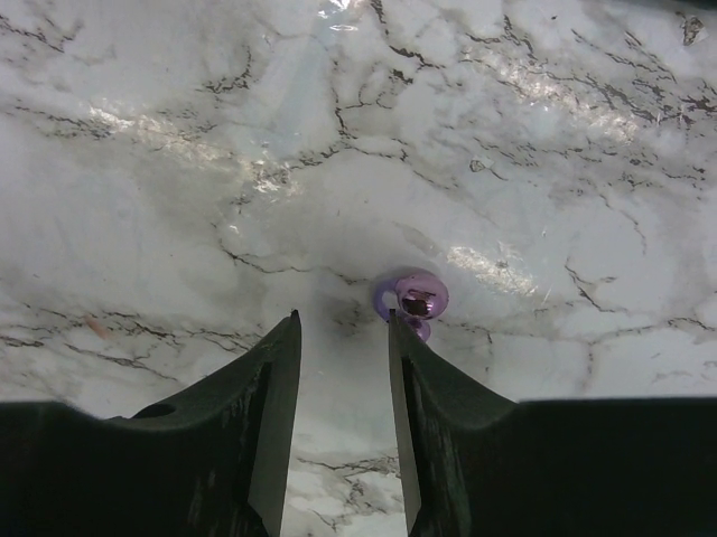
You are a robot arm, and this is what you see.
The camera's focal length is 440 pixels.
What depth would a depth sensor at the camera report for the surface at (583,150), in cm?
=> 14.1 cm
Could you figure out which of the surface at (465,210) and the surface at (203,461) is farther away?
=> the surface at (465,210)
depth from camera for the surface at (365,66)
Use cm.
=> 13.3 cm
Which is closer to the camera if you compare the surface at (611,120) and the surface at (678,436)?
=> the surface at (678,436)
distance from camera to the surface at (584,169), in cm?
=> 14.3 cm
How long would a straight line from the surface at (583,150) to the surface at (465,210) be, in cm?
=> 4.1 cm
